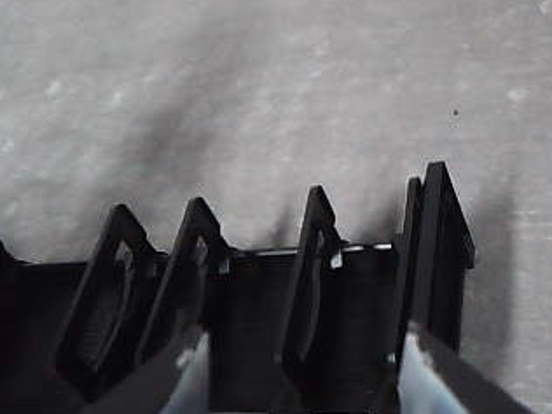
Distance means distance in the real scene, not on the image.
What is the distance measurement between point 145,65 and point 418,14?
0.240 metres

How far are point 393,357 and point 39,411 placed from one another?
23.1 cm

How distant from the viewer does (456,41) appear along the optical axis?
1.809ft

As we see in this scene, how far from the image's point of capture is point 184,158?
58.7cm

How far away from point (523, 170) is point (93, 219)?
0.307 metres

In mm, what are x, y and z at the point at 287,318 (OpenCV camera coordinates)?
(5, 51, 361)

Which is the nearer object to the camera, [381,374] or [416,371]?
[416,371]

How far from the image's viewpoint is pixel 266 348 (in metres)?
0.436

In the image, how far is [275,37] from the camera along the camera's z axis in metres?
0.636

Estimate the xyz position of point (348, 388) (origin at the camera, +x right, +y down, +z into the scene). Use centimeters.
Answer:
(3.7, 9.2, 40.0)

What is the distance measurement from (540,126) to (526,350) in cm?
15.2

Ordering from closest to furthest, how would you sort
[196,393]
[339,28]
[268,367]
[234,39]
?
[196,393]
[268,367]
[339,28]
[234,39]

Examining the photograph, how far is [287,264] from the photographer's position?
0.464 metres

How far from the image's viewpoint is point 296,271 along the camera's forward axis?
37.9 cm

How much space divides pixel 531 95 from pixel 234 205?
0.207 m

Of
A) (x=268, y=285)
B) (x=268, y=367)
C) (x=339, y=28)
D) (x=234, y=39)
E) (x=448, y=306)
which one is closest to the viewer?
(x=448, y=306)

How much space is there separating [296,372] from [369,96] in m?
0.247

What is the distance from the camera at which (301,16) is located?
2.101 ft

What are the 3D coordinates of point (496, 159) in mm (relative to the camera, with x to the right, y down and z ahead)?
(134, -29, 473)

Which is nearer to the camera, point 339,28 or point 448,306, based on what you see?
point 448,306

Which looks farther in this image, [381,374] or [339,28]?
[339,28]

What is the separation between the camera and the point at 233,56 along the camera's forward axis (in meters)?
0.642

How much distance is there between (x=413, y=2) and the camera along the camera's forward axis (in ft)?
1.960
